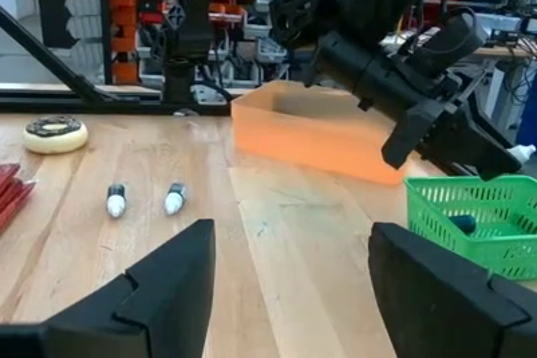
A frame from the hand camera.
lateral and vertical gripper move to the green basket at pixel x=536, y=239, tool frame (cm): right 23.3, down 13.5
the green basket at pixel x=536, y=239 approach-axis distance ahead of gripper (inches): 8.8
